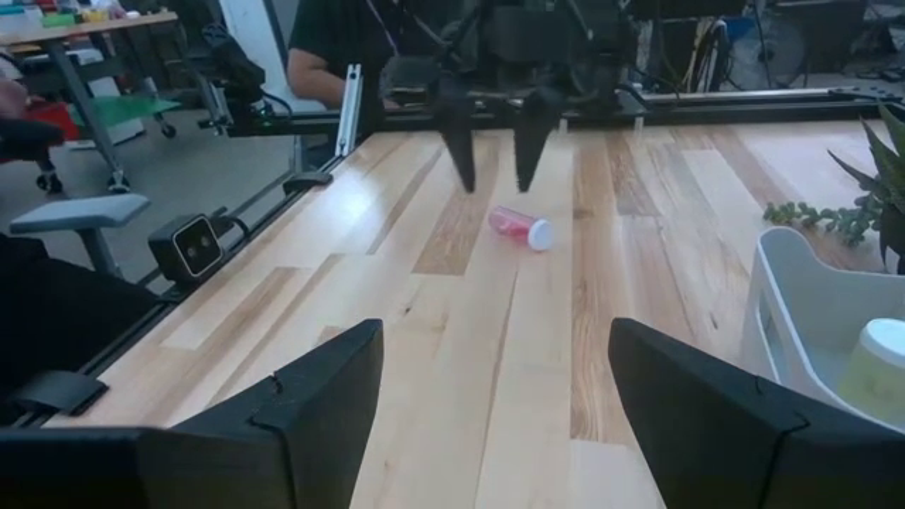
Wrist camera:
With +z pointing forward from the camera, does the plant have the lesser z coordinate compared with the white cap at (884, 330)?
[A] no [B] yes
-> A
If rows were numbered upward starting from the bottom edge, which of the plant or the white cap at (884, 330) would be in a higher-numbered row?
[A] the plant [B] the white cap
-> A
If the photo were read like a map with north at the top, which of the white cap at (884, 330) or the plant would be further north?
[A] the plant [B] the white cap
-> A
